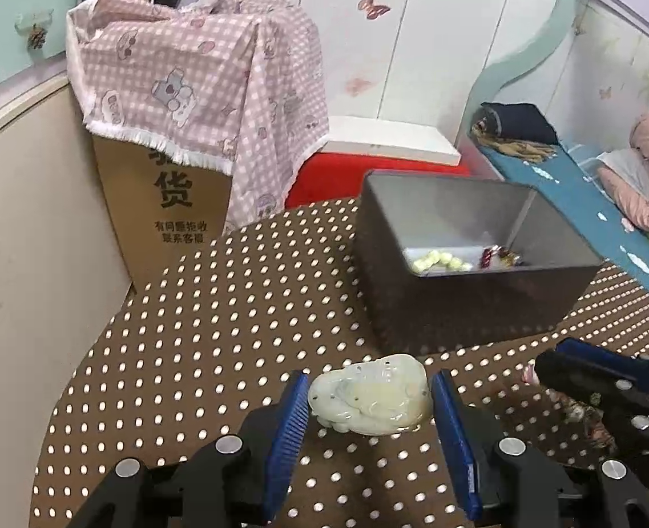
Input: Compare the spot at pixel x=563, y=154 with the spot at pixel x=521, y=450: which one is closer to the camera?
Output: The spot at pixel x=521, y=450
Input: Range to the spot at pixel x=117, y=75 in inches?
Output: About 23.1 inches
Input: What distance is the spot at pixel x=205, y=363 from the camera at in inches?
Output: About 7.3 inches
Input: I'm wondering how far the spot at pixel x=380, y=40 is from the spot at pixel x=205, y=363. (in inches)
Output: About 56.0 inches
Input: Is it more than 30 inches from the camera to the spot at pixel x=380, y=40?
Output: Yes
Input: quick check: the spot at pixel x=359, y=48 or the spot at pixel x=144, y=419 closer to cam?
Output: The spot at pixel x=144, y=419
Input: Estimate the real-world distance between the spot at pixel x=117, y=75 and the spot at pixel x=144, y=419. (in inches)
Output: About 29.3 inches
